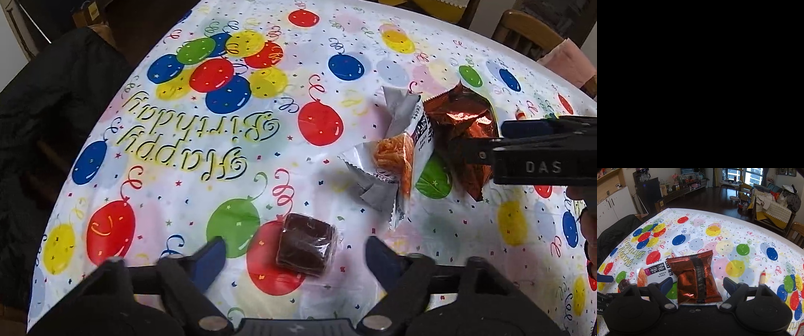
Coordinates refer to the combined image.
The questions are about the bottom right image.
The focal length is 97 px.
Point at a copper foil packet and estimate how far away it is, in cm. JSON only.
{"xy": [696, 276], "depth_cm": 14.5}
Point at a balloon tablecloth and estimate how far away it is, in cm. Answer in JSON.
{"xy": [726, 235], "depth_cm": 27.3}
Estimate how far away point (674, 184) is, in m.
2.25
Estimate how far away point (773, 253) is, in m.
0.22
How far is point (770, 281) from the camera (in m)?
0.17
